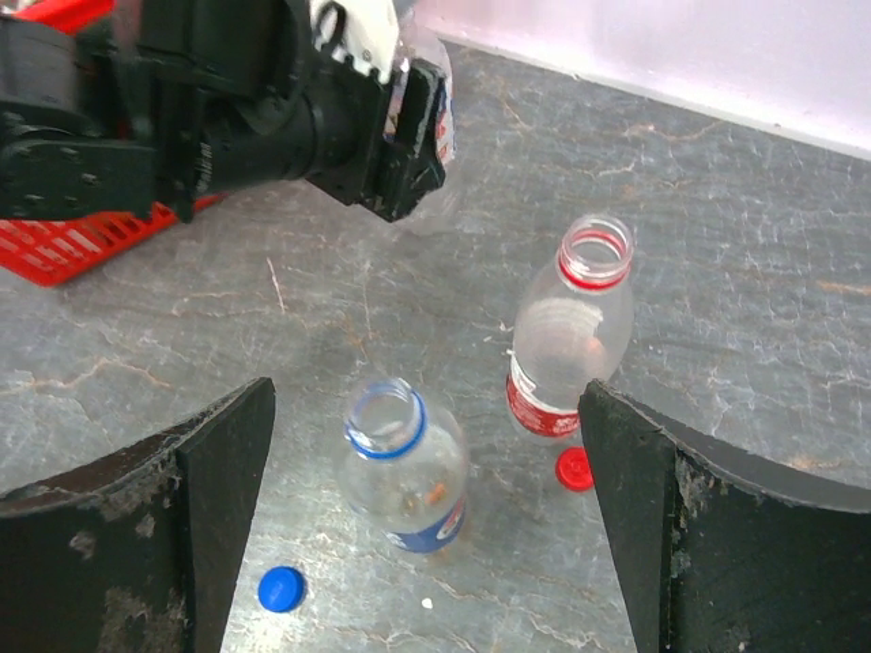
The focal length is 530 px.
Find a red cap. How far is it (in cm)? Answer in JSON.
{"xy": [573, 465], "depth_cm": 39.6}
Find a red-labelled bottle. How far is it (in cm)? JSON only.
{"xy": [573, 327], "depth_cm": 26.2}
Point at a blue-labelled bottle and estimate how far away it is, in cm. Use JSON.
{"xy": [403, 456], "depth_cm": 22.8}
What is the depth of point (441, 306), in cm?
48.2
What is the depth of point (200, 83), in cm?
21.9
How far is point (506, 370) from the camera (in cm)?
44.9
